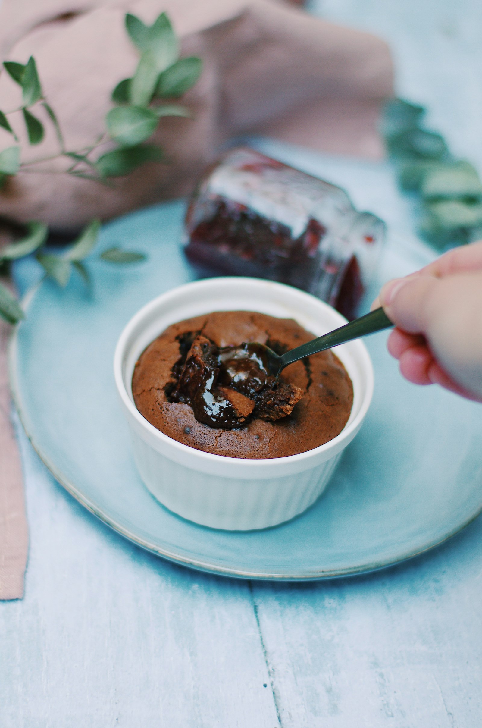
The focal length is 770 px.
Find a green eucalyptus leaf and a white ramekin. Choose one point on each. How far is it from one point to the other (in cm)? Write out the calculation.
Green eucalyptus leaf: at (127, 159), depth ≈ 33.2 cm
White ramekin: at (218, 473), depth ≈ 25.0 cm
Difference in the image plane ≈ 13.0 cm
Depth difference = 33.2 − 25.0 = 8.2 cm
Distance = √(difference in the image plane² + depth difference²) = √(13.0² + 8.2²) = 15.4 cm
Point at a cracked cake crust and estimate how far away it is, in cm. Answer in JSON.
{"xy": [257, 431], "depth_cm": 26.0}
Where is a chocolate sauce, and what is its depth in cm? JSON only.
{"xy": [229, 384], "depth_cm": 26.2}
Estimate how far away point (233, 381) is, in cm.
26.1
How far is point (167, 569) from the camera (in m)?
0.272
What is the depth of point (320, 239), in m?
0.322
